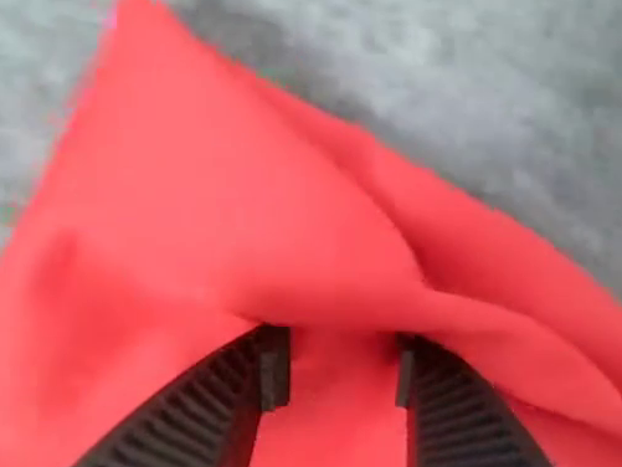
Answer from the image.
The image puts the point at 165,257 at a depth of 13 centimeters.
The range from the camera to the point at 553,164 is 13 centimeters.
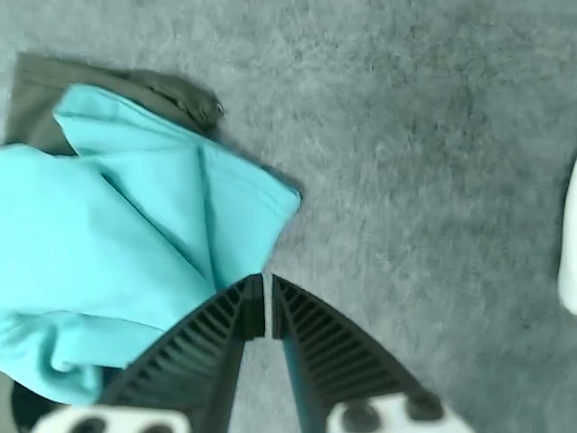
The image puts the turquoise shirt at pixel 117,234 at a depth of 20 centimeters.
The range from the camera to the dark shirt at pixel 54,77 is 22 centimeters.
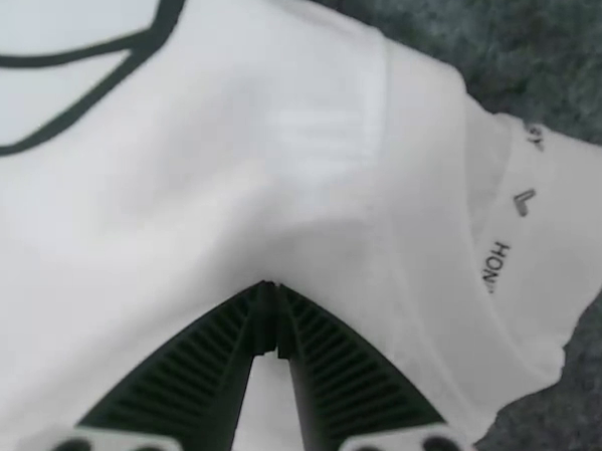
The image puts the white shirt at pixel 276,162 at a depth of 13 centimeters.
The range from the camera to the point at 502,288 is 14 centimeters.
